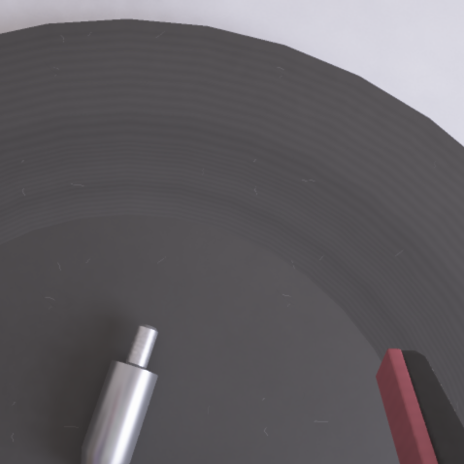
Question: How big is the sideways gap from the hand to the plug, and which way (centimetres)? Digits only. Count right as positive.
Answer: -1.1

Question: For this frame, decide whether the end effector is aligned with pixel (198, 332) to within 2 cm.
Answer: No.

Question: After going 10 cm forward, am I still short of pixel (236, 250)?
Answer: No.

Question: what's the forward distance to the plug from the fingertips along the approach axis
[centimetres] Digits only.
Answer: 1.6

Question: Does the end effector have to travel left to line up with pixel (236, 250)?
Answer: No.

